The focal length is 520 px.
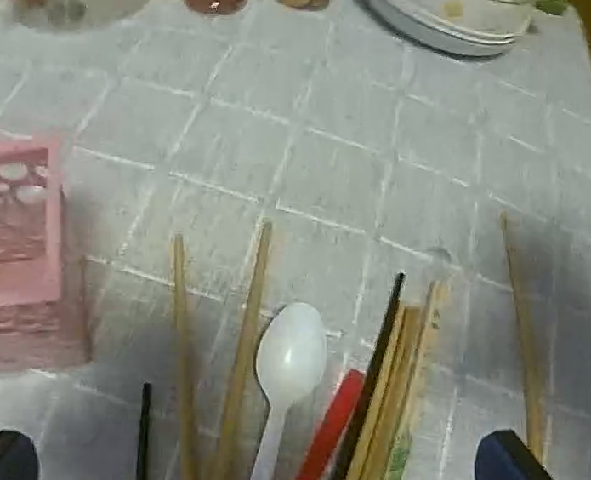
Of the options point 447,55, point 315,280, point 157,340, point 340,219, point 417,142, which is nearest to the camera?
point 157,340

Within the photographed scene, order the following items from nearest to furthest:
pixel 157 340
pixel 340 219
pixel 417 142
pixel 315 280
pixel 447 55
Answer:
pixel 157 340 < pixel 315 280 < pixel 340 219 < pixel 417 142 < pixel 447 55

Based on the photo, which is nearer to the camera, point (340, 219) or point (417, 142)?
point (340, 219)

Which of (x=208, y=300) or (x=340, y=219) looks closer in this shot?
(x=208, y=300)

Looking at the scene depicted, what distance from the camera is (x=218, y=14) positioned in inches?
16.59

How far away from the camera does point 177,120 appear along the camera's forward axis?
35.2 centimetres

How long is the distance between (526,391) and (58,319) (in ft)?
0.88

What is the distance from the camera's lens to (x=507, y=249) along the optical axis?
34.8cm

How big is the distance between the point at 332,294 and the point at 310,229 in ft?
0.15

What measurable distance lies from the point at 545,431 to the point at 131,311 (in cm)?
26.0

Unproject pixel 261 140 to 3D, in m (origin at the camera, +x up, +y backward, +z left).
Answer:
(0.069, -0.356, 0.023)

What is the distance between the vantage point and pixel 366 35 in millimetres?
441

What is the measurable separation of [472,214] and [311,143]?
4.87 inches

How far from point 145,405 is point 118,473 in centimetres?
3.8

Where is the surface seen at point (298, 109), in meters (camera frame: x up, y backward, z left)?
(0.096, -0.376, -0.003)

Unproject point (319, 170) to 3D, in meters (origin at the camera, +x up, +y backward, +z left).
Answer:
(0.047, -0.350, -0.016)

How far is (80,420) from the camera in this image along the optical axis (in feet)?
0.79

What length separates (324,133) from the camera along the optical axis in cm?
36.9

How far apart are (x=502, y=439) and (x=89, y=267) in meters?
0.25

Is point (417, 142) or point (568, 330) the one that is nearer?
point (568, 330)

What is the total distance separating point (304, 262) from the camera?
1.025 feet

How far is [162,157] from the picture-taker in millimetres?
333

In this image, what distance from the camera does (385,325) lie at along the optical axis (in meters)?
0.30
